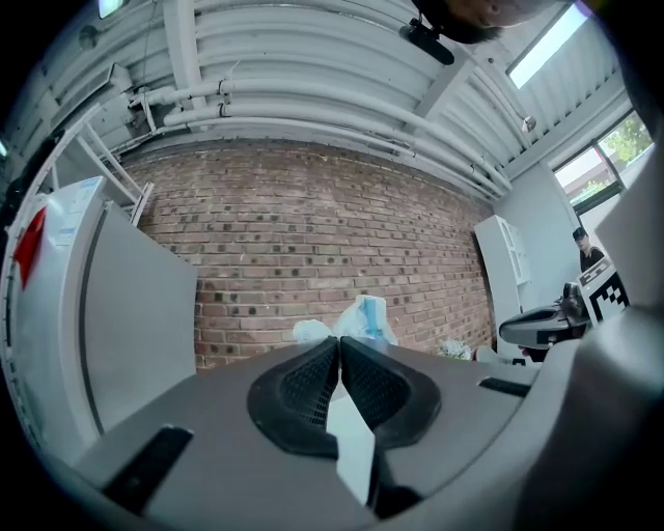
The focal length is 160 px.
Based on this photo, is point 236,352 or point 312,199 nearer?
point 236,352

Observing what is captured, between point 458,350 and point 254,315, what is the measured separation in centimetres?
103.3

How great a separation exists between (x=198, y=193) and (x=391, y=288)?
1.248 m

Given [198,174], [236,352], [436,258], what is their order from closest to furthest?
1. [236,352]
2. [198,174]
3. [436,258]

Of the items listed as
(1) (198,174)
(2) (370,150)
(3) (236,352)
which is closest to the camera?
(3) (236,352)

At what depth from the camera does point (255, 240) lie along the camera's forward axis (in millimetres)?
723

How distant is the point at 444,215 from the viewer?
124.3 centimetres

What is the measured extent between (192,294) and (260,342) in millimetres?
355

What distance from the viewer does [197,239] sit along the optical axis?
63.7 centimetres

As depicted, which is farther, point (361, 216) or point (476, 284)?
point (476, 284)

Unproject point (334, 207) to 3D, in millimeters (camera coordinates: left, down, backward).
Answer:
(-2, -330, -904)

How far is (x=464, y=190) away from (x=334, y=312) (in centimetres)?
228.1

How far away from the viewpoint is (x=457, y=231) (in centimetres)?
123.6

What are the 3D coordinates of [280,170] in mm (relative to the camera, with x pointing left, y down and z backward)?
(339, -585, -878)

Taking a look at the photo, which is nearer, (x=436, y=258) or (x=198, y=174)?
(x=198, y=174)

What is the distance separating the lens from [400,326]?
80.9 cm

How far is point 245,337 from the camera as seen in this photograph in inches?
23.40

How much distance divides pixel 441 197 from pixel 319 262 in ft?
4.698

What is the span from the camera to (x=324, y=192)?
3.013 ft

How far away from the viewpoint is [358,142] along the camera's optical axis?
111.4 cm

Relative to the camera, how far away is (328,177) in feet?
3.161

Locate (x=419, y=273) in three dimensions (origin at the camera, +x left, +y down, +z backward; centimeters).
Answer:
(-55.9, 6.7, -95.1)

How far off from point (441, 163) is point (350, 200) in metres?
1.168
